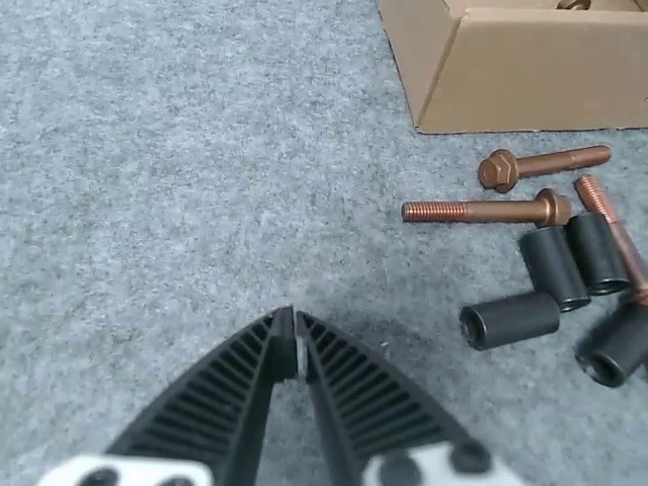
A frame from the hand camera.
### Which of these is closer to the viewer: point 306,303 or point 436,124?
point 306,303

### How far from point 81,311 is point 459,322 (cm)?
15 centimeters

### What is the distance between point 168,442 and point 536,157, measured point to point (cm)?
21 centimeters

